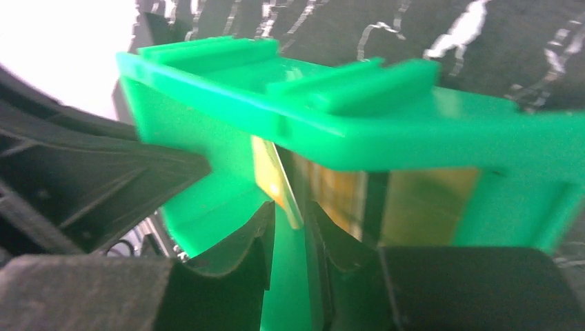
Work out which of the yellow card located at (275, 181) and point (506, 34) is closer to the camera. point (506, 34)
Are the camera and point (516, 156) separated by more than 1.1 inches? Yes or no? yes
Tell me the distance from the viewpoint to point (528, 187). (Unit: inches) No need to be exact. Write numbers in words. three inches
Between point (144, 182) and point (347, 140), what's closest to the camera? point (347, 140)
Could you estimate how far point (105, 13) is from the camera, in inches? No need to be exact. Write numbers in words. sixteen inches
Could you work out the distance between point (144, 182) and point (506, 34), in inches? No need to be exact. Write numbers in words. seven inches
